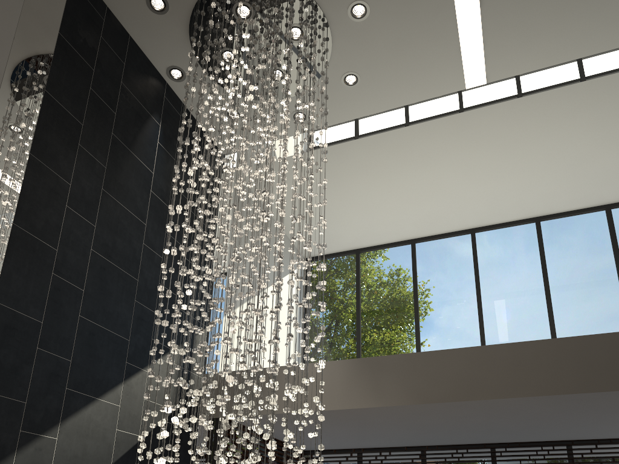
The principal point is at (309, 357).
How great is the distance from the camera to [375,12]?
4.51 m

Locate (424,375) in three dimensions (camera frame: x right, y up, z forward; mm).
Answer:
(1057, -168, 4784)

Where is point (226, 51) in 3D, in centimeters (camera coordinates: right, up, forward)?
(-77, 287, 488)

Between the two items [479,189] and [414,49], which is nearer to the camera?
[414,49]

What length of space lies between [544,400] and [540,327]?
2.63 m

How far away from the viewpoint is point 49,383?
11.6 feet

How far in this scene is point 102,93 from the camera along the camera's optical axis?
170 inches

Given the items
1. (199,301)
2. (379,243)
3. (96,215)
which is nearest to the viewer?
(199,301)

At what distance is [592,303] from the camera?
6.67 metres

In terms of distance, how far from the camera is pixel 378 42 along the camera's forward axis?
15.7 feet

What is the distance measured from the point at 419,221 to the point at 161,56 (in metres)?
3.98

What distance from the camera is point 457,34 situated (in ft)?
15.3

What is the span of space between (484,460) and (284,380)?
2955 millimetres

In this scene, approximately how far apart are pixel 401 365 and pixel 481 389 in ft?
2.48

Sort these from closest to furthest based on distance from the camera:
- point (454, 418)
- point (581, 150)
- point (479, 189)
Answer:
1. point (454, 418)
2. point (581, 150)
3. point (479, 189)

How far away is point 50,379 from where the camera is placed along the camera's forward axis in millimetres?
3550

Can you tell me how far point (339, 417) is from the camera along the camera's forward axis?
530cm

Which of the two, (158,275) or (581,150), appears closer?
(158,275)

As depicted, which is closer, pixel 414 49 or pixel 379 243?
pixel 414 49

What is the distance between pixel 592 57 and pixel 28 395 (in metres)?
5.61

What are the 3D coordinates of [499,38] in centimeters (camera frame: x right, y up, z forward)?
(172, 288, 471)

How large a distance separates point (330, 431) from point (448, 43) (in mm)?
4054

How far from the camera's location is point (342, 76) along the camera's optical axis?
5130 millimetres
